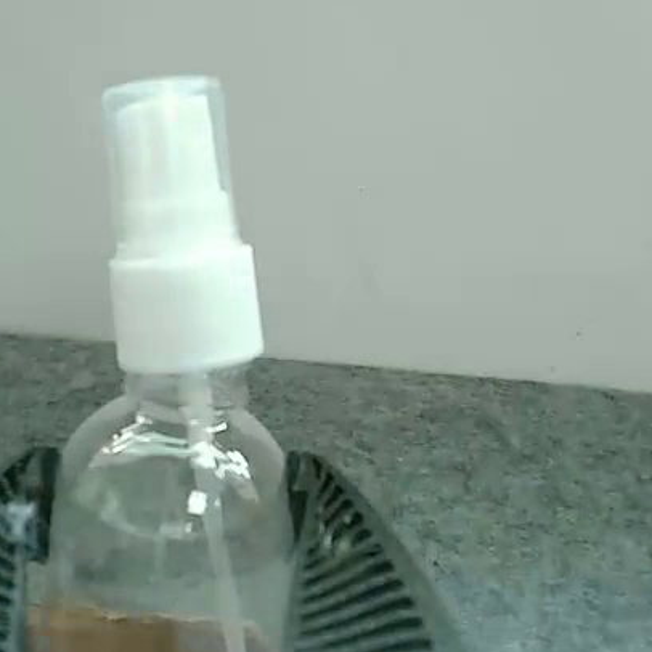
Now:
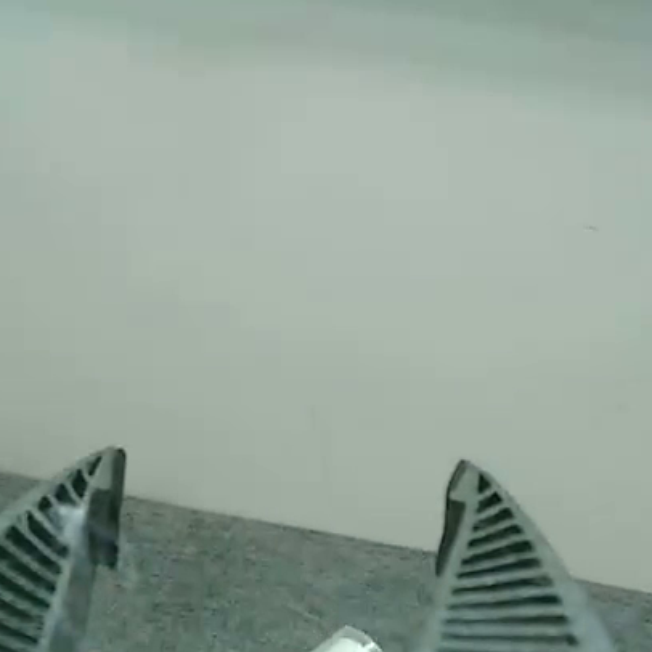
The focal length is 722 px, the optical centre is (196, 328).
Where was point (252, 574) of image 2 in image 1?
[293, 414]
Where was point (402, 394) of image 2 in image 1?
[451, 205]
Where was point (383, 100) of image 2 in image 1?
out of view
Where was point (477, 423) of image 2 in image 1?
[539, 230]
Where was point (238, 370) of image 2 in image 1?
[262, 197]
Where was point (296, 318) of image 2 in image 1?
[323, 128]
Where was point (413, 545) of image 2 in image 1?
[467, 371]
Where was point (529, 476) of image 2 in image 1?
[598, 284]
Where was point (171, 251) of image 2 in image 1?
[171, 62]
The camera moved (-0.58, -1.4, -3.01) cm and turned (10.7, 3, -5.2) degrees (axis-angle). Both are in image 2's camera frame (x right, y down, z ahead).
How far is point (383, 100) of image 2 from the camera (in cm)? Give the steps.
Match in image 1: out of view, so can't triangulate
Depth by eye ≈ 27.0 cm
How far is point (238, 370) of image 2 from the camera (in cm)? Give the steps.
Match in image 1: (262, 197)
Lens distortion: small
With the camera's turn undone = (262, 197) rotated by (-10.7, -3, 5.2) degrees = (229, 338)
Disparity in y = 338 − 370 = -32 px
Pixels from centre = 338 − 328 = 10 px
Depth = (focal length × move down − pixels from centre × move ahead) ÷ disparity = (722 × (-1.4) − 10 × (-3.01)) ÷ (-32) = (-1010.8 − (-30.1)) ÷ (-32) = -980.7 ÷ (-32) = 30.6 cm
